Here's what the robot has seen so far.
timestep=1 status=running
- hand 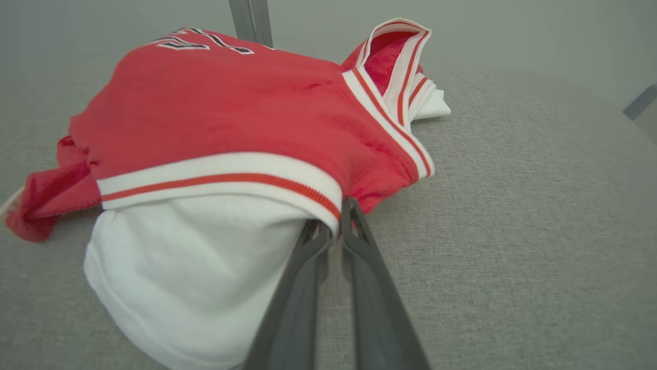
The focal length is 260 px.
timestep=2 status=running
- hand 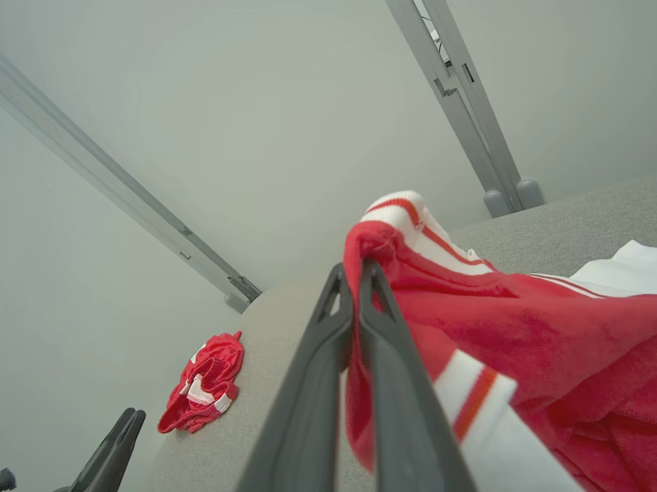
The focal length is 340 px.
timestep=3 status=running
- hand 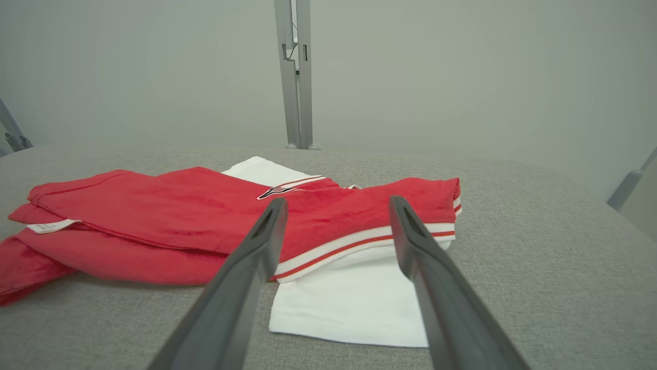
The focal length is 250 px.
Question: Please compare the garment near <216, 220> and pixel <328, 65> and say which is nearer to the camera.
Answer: The garment near <216, 220>.

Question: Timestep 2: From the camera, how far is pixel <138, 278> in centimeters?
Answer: About 102.0cm.

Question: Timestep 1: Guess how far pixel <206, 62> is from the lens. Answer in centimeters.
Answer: About 13.1cm.

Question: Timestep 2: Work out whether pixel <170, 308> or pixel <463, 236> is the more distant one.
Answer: Pixel <170, 308>.

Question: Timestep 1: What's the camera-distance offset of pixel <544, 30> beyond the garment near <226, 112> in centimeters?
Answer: About 39.8cm.

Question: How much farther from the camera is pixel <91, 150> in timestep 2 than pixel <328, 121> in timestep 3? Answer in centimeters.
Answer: 30.1cm.

